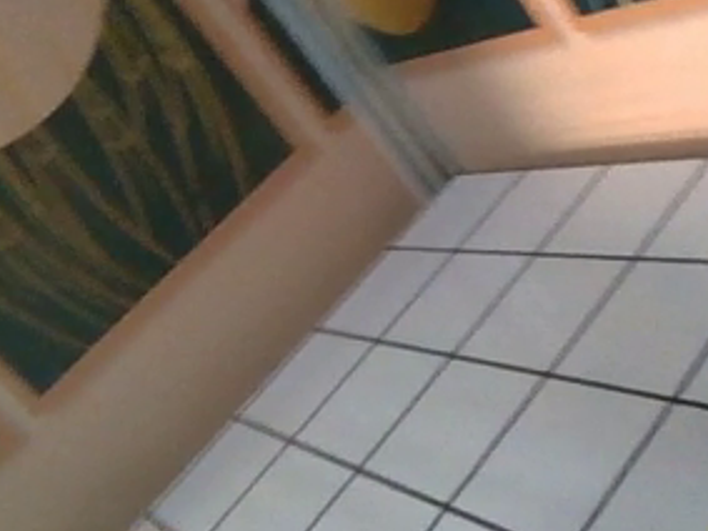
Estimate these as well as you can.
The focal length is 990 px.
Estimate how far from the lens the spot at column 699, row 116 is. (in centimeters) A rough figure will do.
Approximately 67 centimeters.
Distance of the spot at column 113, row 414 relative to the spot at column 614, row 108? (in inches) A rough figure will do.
About 19 inches apart.
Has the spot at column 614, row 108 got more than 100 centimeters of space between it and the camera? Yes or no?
no
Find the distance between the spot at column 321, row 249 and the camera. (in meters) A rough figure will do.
Roughly 0.93 meters from the viewpoint.
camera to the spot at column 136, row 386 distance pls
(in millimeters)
That's 843 millimeters.
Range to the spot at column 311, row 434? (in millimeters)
The spot at column 311, row 434 sits about 723 millimeters away.
